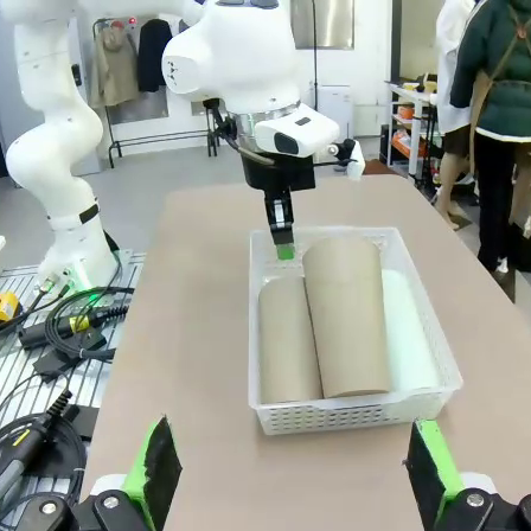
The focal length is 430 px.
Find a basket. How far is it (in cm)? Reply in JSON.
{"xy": [402, 405], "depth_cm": 41.1}
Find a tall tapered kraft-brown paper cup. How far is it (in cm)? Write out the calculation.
Location: (341, 266)
Edge pixels: (312, 319), (383, 313)
Apparent size = √((383 - 312)² + (319 - 313)²) = 71 px
Actual size ≈ 7.0 cm
Distance from the camera = focal length × actual size / apparent size = 430 × 7.0 / 71 = 42.4 cm
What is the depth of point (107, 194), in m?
3.164
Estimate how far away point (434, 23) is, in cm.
330.3
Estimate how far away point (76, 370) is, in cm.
72.1
